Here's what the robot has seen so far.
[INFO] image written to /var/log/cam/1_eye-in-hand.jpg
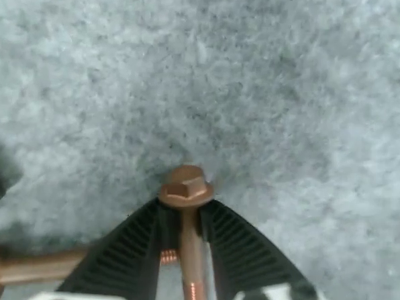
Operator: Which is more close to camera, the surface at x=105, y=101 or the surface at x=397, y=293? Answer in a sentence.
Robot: Comparing the surface at x=105, y=101 with the surface at x=397, y=293, the nearer to the camera is the surface at x=105, y=101.
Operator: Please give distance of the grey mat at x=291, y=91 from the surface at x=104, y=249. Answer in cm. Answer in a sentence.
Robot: The real-world distance between the grey mat at x=291, y=91 and the surface at x=104, y=249 is approximately 9.0 cm.
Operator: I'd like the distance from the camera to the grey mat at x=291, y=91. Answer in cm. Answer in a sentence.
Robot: Along the camera's viewing axis, the grey mat at x=291, y=91 is 12.2 cm out.
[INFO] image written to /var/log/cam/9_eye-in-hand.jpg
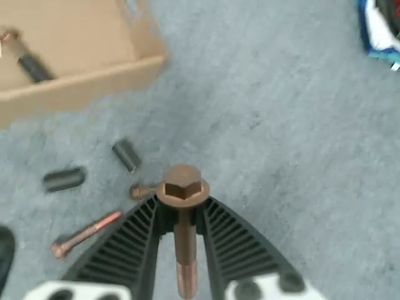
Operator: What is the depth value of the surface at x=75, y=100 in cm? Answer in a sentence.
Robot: In this image, the depth of the surface at x=75, y=100 is roughly 29.6 cm.
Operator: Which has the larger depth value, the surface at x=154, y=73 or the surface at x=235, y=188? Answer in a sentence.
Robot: Between the surface at x=154, y=73 and the surface at x=235, y=188, the object deeper in the scene is the surface at x=235, y=188.
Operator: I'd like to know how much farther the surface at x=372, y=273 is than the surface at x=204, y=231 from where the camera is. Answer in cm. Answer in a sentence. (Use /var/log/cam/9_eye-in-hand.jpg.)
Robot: Compared with the surface at x=204, y=231, the surface at x=372, y=273 is farther from the lens by 33.0 cm.
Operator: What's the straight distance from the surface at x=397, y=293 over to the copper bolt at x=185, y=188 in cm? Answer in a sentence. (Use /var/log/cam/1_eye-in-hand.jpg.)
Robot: distance from the surface at x=397, y=293 to the copper bolt at x=185, y=188 is roughly 14.1 cm
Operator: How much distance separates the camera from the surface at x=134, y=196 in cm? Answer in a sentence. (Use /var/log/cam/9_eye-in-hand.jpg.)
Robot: The distance from the camera to the surface at x=134, y=196 is 30.6 cm.
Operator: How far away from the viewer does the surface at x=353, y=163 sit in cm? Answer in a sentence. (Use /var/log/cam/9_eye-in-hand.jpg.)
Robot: The scene depth at the surface at x=353, y=163 is 45.7 cm.
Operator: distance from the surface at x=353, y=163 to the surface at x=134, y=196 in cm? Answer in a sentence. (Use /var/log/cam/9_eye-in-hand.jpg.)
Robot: From the surface at x=353, y=163 to the surface at x=134, y=196 it is 35.4 cm.
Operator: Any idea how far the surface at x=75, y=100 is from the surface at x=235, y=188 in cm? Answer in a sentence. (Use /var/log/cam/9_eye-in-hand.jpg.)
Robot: Measured point to point, the surface at x=75, y=100 and the surface at x=235, y=188 are 21.9 cm apart.
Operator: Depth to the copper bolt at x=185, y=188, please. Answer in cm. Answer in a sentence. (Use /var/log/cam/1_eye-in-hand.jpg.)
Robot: The camera sees the copper bolt at x=185, y=188 at a depth of 10.5 cm.
